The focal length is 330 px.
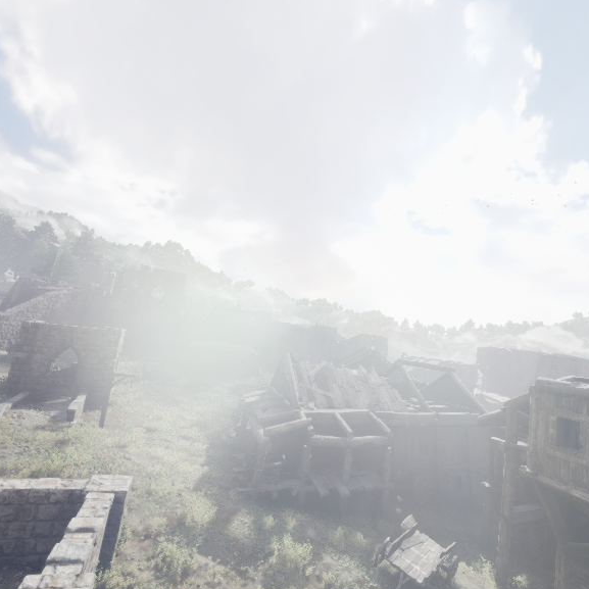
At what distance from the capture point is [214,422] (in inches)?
1024

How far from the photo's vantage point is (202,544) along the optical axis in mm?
12315

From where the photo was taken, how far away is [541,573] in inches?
580

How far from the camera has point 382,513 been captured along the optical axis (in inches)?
673

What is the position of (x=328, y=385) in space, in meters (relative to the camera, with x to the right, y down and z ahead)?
(2.32, 6.17, 22.05)

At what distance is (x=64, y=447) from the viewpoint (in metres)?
16.4

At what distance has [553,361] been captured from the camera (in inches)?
1457

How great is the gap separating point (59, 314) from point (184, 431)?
84.8 feet

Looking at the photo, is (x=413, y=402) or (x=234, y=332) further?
(x=234, y=332)

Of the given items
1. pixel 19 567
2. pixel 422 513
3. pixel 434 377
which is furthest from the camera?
pixel 434 377

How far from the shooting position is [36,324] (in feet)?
76.8

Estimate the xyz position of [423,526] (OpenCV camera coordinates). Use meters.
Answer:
(6.70, 12.04, 16.84)

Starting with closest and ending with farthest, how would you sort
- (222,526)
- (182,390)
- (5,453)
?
(222,526) → (5,453) → (182,390)

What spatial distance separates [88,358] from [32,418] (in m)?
6.18

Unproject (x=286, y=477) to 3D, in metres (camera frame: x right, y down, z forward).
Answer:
(-0.40, 9.84, 17.68)

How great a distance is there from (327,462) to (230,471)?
5490 millimetres

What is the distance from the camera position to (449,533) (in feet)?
56.2

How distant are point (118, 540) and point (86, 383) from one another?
15.5 m

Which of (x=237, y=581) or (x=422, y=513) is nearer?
(x=237, y=581)

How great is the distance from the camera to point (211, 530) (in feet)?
42.9

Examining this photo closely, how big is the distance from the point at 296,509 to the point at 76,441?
1158 cm

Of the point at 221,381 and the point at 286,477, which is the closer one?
the point at 286,477

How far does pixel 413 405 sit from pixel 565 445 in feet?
42.7
